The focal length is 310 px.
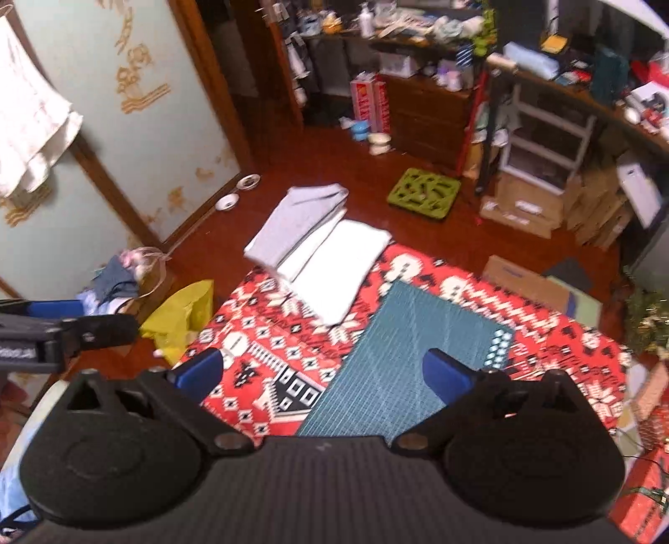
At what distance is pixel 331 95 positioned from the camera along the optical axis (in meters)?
2.160

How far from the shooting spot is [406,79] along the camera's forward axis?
1.364 metres

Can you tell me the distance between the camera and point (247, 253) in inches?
28.34

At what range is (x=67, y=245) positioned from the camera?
1.129 metres

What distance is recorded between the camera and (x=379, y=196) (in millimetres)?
1558

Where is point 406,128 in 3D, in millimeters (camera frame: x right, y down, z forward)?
(476, -838, 1584)

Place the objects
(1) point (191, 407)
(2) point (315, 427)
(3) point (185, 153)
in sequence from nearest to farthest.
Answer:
(1) point (191, 407) < (2) point (315, 427) < (3) point (185, 153)

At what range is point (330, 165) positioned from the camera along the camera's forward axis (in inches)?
69.92

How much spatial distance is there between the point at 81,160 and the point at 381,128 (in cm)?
170.4

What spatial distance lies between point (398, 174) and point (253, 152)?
1.032 m

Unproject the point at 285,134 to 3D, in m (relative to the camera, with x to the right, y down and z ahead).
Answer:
(-0.271, -1.027, 2.090)

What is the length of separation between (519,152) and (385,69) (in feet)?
2.902

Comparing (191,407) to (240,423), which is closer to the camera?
(191,407)

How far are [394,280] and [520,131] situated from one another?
4.375 ft

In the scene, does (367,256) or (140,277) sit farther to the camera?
(140,277)

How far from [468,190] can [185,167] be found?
154.8 centimetres

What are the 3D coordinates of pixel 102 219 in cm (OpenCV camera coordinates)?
(-109.5, -28.1, 124.2)

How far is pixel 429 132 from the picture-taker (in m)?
1.493

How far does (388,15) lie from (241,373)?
1709 millimetres

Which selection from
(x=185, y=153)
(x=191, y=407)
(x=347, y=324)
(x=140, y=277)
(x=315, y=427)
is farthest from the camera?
(x=185, y=153)

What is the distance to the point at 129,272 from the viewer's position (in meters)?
1.261

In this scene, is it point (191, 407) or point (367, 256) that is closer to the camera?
point (191, 407)

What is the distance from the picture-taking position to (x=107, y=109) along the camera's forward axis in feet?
3.315
